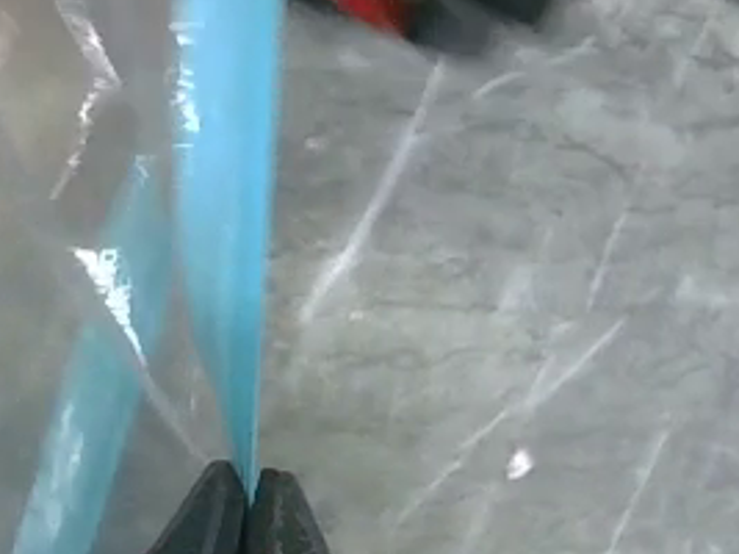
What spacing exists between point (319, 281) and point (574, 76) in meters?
0.10

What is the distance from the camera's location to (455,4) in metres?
0.14

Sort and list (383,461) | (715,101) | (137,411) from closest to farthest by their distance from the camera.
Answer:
(137,411) < (383,461) < (715,101)

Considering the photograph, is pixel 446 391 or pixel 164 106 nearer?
pixel 164 106

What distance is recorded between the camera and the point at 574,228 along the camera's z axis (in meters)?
0.31

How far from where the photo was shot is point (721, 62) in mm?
342

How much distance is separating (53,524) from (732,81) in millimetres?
242

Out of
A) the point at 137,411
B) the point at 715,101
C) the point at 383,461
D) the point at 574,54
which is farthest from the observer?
the point at 715,101

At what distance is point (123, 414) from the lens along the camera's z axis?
0.24 metres

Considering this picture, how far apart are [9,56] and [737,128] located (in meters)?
0.23

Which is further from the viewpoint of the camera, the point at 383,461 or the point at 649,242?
the point at 649,242

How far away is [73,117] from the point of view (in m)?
0.23

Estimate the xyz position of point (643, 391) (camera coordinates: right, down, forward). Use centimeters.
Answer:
(8.2, 3.5, 33.0)

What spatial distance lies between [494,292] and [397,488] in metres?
0.06

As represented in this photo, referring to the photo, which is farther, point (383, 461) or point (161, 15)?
point (383, 461)

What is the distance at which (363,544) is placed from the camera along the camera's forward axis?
278mm

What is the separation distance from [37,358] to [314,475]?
7.8 centimetres

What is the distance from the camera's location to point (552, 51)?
12.05 inches

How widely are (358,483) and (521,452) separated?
54 millimetres

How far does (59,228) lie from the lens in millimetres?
231

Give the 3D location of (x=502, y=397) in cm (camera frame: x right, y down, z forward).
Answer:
(3.6, 3.4, 30.1)

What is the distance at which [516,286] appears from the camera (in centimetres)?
30.3

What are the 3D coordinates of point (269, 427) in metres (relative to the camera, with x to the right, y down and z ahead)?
(-0.025, 0.037, 0.263)
